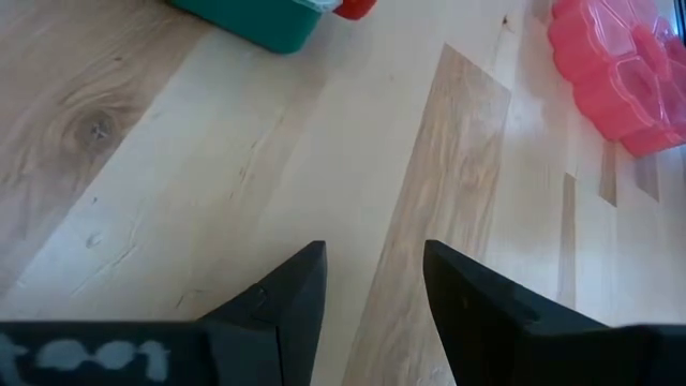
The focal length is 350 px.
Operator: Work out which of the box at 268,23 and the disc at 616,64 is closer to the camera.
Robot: That's the box.
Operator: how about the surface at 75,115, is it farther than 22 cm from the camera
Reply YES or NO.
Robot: NO.
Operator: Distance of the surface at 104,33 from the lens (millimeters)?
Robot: I'd estimate 101 mm.
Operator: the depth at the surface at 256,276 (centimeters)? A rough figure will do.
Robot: Somewhere near 10 cm.
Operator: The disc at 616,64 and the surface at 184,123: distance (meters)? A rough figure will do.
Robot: My estimate is 0.23 m.
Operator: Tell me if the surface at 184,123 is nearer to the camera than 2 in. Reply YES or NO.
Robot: NO.
